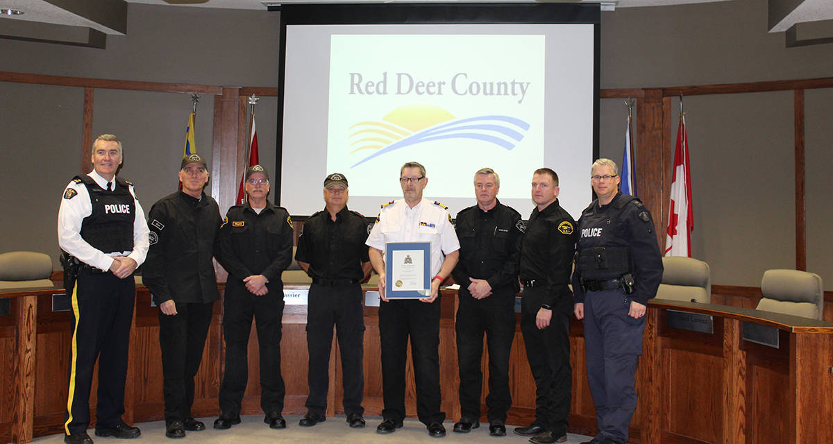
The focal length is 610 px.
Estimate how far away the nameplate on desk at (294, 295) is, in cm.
468.0
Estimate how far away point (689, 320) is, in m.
3.734
